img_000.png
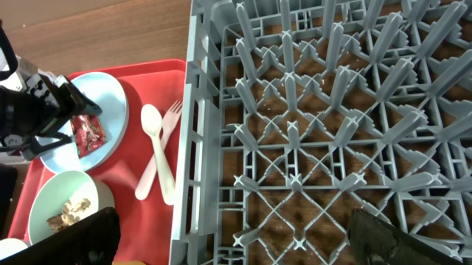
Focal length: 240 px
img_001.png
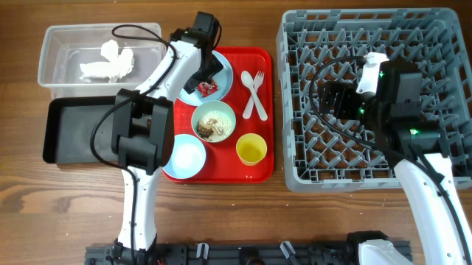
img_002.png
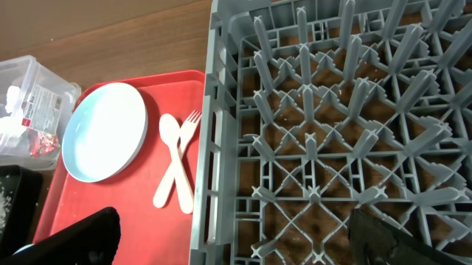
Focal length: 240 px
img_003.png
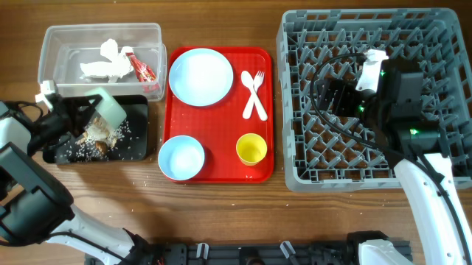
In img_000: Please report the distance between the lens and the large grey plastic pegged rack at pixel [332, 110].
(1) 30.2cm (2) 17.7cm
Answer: (1)
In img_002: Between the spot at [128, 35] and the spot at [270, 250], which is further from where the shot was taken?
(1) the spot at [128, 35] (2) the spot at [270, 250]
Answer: (1)
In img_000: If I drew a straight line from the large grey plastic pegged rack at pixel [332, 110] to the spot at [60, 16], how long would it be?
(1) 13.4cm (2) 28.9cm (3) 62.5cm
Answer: (3)
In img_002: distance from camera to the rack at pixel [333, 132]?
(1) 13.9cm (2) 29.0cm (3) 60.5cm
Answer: (2)
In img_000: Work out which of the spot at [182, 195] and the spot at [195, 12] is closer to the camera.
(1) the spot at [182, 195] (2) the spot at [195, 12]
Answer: (1)
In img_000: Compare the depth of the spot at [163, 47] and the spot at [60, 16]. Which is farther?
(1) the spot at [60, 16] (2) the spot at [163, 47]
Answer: (1)
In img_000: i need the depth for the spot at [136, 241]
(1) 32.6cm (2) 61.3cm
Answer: (1)
